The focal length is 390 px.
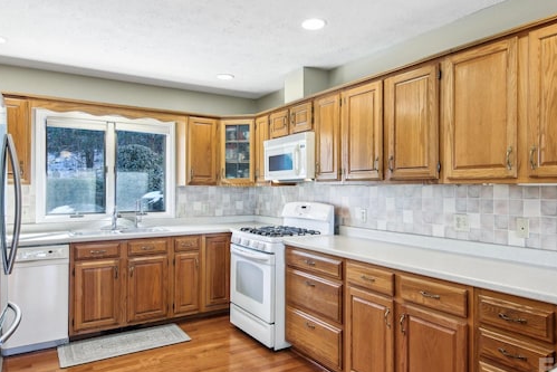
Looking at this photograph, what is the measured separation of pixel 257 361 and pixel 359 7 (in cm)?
264

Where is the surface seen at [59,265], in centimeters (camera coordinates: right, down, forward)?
(-182, 66, 337)

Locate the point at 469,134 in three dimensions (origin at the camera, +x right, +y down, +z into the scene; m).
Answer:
(1.08, -0.29, 2.18)

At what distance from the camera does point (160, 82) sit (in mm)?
4372

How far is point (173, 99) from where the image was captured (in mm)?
4536

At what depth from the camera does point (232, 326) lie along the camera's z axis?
12.5 ft

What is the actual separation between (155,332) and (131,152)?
6.19 ft

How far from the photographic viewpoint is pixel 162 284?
12.6 ft

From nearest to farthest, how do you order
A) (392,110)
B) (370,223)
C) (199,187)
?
1. (392,110)
2. (370,223)
3. (199,187)

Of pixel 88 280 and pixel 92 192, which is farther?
pixel 92 192

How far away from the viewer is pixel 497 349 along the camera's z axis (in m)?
1.73

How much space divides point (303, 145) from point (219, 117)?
143 cm

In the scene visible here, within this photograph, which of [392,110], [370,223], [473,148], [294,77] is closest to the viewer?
[473,148]

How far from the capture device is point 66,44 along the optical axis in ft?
10.6

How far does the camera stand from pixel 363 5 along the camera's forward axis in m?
2.45

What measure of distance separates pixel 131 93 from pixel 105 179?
0.95 meters

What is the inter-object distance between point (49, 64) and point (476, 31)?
3628 millimetres

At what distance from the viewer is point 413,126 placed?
2.52 meters

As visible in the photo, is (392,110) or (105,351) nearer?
(392,110)

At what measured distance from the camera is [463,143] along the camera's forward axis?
7.25 ft

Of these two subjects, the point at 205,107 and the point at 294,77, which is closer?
the point at 294,77

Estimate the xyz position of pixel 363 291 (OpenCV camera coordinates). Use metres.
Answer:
(0.54, 0.66, 2.46)

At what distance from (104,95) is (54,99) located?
1.70 ft
